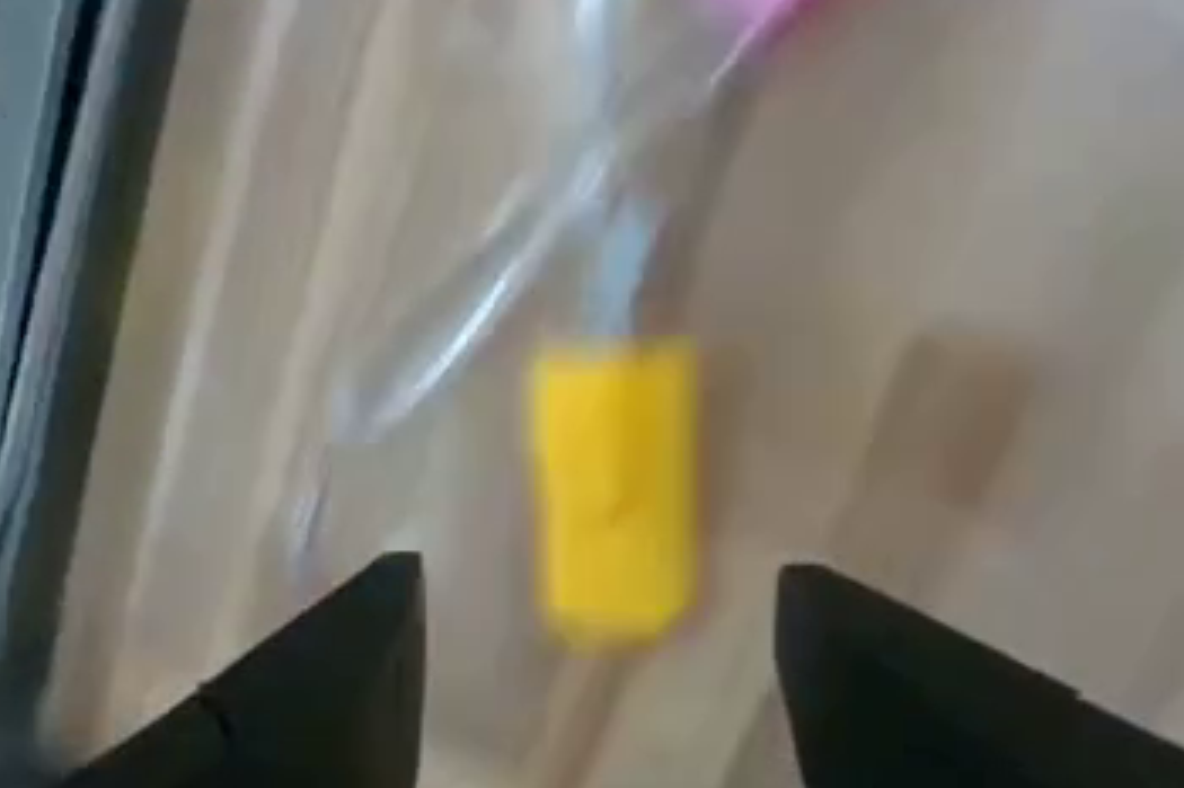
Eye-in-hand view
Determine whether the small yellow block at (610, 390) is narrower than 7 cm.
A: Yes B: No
A
